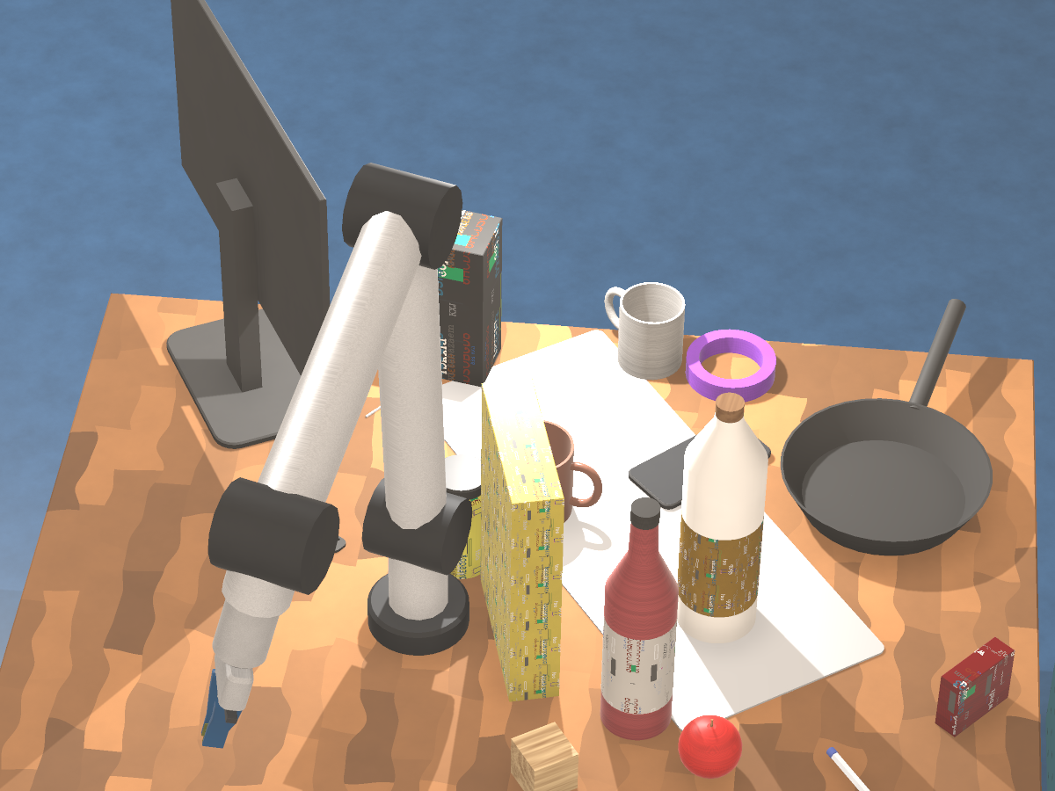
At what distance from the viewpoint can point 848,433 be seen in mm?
4009

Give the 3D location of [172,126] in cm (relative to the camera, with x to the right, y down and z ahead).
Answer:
(-56.2, -42.7, 549.6)

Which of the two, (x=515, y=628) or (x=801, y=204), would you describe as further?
(x=801, y=204)

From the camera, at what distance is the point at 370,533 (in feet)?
12.041

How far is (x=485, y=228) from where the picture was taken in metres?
3.985

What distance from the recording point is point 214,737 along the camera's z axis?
10.679 feet

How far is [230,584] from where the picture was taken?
123.71 inches

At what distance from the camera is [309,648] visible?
3758 mm

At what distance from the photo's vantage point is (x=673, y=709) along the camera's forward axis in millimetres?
3692

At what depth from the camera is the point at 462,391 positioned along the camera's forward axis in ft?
13.366

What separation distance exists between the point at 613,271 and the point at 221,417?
132.3 cm

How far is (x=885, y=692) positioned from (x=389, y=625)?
537 mm

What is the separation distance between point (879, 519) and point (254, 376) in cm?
74.6

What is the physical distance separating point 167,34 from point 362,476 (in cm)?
189.2

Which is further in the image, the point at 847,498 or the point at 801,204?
the point at 801,204

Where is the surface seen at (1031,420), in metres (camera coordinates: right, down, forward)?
(0.589, 0.029, 4.052)

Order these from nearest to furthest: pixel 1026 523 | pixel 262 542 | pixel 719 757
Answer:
pixel 262 542 → pixel 719 757 → pixel 1026 523
